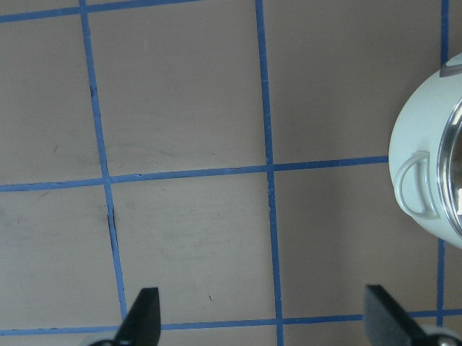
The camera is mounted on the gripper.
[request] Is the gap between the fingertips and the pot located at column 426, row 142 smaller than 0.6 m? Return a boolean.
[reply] true
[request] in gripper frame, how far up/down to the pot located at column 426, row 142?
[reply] 0.070 m up
